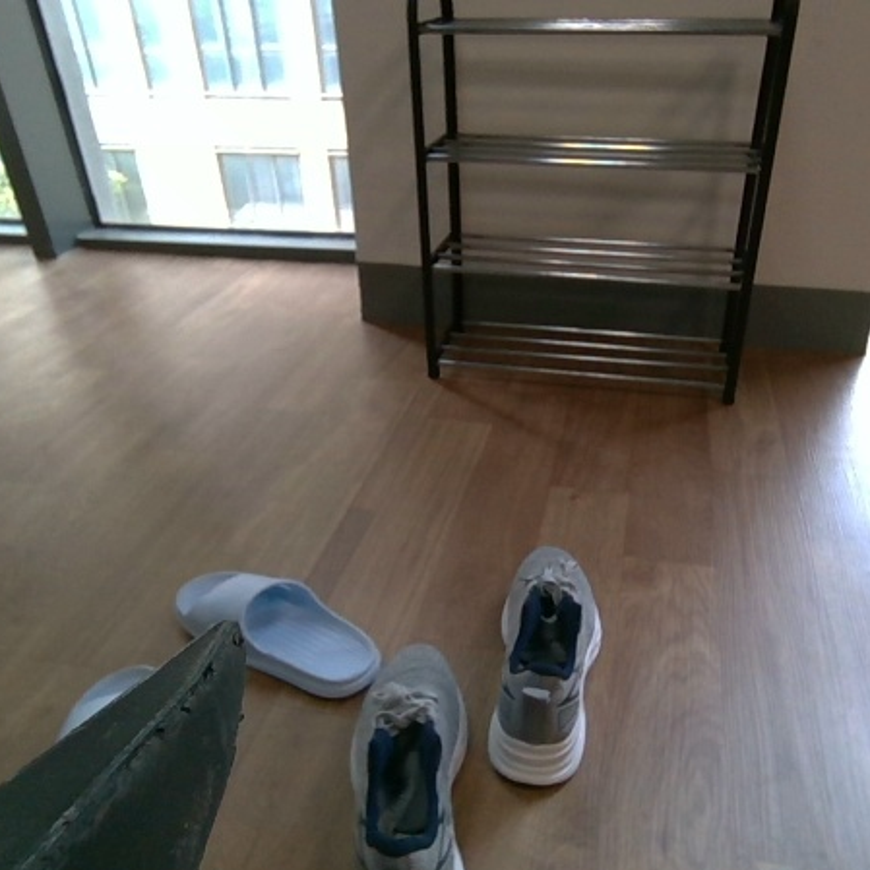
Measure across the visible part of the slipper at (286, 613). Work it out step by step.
Physical size ≈ 9.2 cm
Endpoints: (259, 668), (302, 583)
Apparent size = sqrt((302 - 259)^2 + (668 - 583)^2) = 95 px
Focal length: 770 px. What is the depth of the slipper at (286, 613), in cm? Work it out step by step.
Distance from the camera = focal length * physical size / apparent size = 770 * 9.2 / 95 = 74.6 cm
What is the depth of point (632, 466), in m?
1.080
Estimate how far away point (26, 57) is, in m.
1.718
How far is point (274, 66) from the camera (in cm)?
183.9
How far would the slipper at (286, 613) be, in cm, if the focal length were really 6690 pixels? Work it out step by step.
Distance from the camera = focal length * physical size / apparent size = 6690 * 9.2 / 95 = 647.9 cm
